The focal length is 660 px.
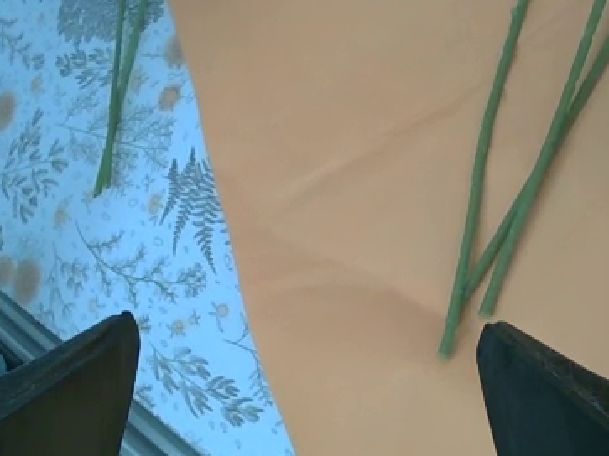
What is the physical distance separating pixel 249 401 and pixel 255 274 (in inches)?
3.13

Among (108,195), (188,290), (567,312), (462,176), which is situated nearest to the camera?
(567,312)

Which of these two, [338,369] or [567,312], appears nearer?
[567,312]

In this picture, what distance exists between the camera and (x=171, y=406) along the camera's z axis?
0.443 m

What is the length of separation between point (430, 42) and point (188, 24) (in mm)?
208

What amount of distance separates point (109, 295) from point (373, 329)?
9.09 inches

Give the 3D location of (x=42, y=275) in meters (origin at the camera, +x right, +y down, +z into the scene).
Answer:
(-0.221, 0.041, 0.557)

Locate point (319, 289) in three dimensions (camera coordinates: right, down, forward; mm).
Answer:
(9, 36, 390)

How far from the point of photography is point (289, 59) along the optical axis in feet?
1.428

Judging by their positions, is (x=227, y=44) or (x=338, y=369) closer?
(x=338, y=369)

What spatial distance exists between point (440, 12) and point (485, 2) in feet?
0.086

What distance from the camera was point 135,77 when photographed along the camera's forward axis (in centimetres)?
52.9

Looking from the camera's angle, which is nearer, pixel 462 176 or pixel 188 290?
pixel 462 176

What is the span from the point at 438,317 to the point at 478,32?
0.509ft

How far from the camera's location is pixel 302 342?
1.277 ft

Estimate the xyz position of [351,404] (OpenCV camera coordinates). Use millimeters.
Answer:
(26, 98, 363)

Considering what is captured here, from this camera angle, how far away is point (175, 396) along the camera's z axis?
1.456 ft

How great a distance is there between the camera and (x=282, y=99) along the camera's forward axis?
0.432 metres

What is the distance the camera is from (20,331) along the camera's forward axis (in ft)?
1.854

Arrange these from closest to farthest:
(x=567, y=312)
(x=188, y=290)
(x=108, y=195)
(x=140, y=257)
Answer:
(x=567, y=312) → (x=188, y=290) → (x=140, y=257) → (x=108, y=195)

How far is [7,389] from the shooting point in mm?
98

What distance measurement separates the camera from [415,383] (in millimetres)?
343
